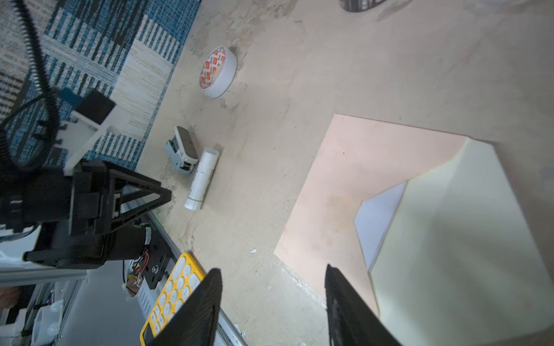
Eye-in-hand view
lateral offset of the letter located at (378, 221) from the gripper fingers? I need it in m. Answer in JSON. Positive means right. -> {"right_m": 0.091}
